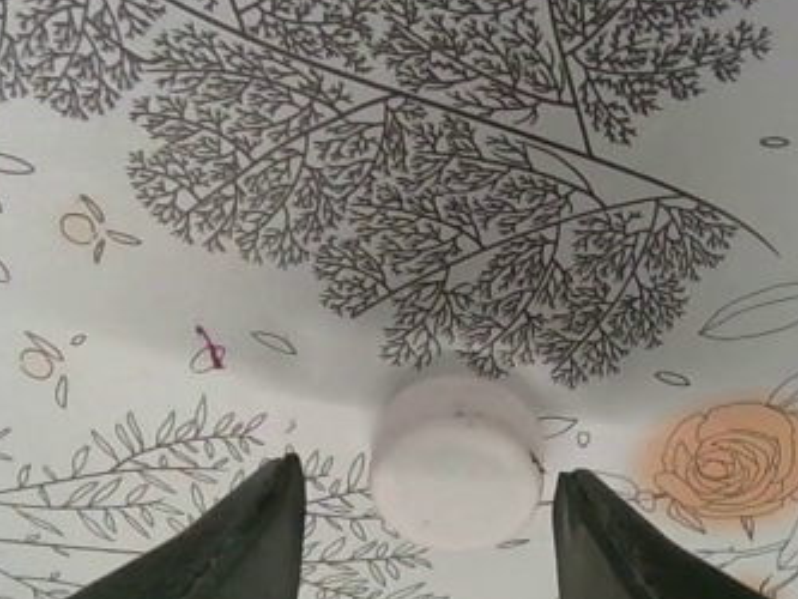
Prompt: What is the fingertip distance to the small white bottle cap?
Response: 0.9 cm

